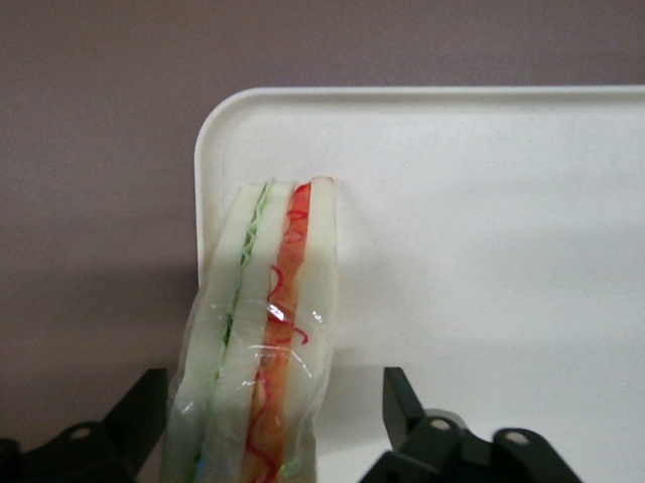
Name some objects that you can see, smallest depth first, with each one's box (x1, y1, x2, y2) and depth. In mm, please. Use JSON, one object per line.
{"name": "wrapped sandwich", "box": [160, 178, 336, 483], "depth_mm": 134}
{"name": "white tray", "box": [196, 88, 645, 483], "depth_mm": 201}

